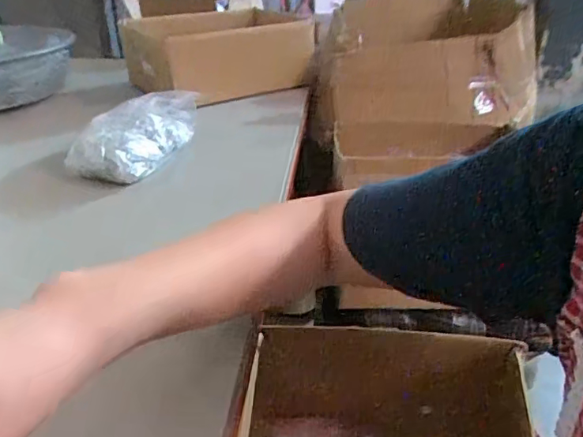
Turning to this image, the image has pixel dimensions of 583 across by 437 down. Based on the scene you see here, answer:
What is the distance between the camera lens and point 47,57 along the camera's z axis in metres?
0.86

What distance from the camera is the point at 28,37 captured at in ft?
3.64

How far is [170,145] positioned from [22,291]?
0.828ft

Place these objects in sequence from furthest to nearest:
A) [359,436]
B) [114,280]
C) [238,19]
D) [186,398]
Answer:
[238,19] > [359,436] > [186,398] > [114,280]

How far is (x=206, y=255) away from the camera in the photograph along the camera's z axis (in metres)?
0.34

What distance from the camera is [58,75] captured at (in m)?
0.91

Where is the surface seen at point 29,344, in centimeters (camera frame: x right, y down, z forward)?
(-12.3, 5.9, 24.0)

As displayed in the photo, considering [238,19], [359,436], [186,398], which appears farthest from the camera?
[238,19]

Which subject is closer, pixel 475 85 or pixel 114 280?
pixel 114 280

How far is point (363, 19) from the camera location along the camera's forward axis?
1.14m

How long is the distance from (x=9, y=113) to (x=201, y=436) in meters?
0.80

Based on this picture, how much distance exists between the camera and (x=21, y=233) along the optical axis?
583 millimetres

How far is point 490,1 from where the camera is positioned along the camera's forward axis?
1386mm

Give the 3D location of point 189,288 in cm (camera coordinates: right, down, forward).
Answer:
(-6.5, 4.5, 32.6)

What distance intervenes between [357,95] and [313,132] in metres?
0.10

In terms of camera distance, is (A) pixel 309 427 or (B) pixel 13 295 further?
(B) pixel 13 295

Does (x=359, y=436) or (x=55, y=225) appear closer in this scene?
(x=359, y=436)

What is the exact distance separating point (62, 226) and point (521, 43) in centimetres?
82.6

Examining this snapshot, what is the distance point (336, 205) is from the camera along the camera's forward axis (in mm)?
393

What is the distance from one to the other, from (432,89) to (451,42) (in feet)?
0.28

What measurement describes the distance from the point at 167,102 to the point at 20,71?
33.4 cm

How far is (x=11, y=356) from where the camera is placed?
0.762 ft

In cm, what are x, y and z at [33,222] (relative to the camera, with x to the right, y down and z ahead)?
(-29.6, 0.4, 58.3)
